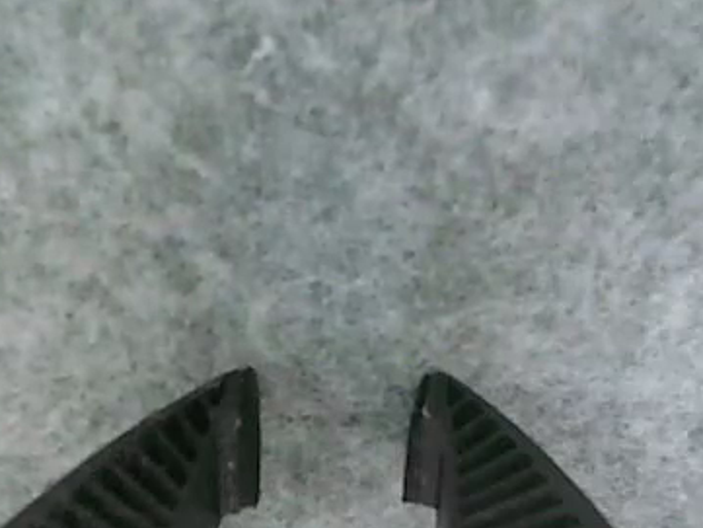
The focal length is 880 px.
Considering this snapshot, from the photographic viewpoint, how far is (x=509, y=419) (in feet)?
0.385

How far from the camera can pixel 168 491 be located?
96 mm

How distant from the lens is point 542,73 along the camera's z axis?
104mm

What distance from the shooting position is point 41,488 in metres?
0.114

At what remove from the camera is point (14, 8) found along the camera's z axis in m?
0.097

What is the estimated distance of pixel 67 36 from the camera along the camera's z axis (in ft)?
0.322

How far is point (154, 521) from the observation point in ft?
0.304

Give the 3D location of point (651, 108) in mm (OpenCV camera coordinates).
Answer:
(35, -18, 107)

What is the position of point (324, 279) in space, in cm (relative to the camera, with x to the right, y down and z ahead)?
(-0.3, 0.2, 11.0)

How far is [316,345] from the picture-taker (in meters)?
0.113

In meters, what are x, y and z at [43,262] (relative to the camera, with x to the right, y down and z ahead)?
(-0.038, 0.000, 0.106)

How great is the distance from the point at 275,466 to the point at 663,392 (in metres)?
0.051

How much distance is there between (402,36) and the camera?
0.101 m

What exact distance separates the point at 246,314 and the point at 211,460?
19mm

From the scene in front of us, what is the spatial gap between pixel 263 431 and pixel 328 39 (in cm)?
5.1

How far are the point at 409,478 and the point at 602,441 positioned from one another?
1.03 inches

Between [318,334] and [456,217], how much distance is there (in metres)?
0.023
